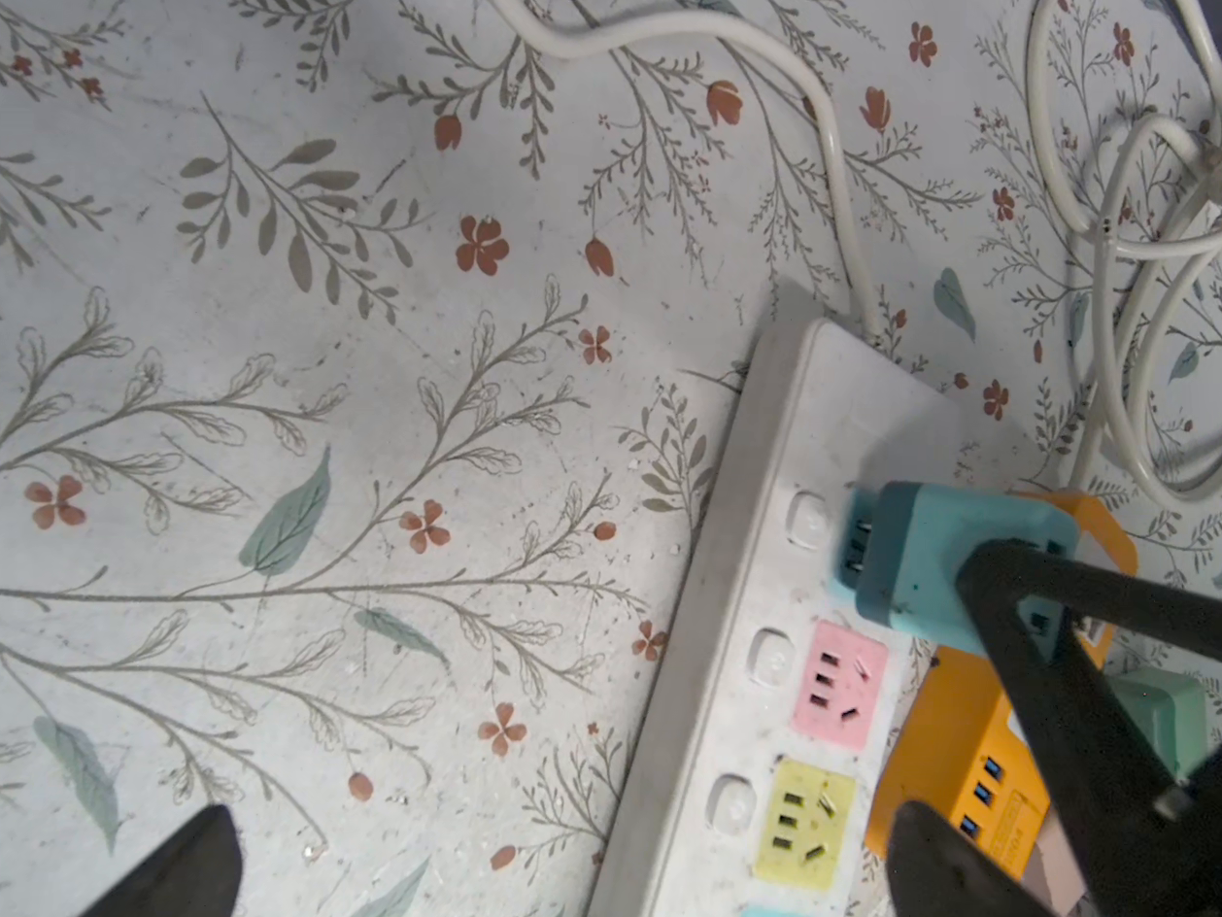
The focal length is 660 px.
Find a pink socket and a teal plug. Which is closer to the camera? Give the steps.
Pink socket: at (839, 684), depth ≈ 21.2 cm
Teal plug: at (941, 560), depth ≈ 18.5 cm
Comparison: 18.5 < 21.2
Answer: teal plug
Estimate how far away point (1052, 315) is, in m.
0.30
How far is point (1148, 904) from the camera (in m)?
0.12
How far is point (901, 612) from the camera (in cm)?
18.9
